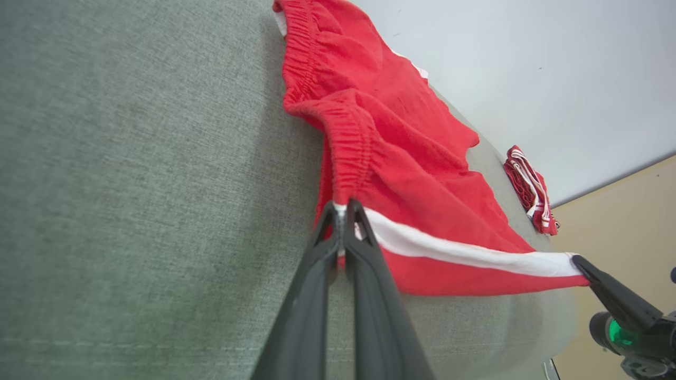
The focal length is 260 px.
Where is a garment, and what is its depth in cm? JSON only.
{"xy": [526, 180], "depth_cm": 45.8}
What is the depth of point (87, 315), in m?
0.074
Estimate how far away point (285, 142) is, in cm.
14.9
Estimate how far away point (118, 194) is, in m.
0.089
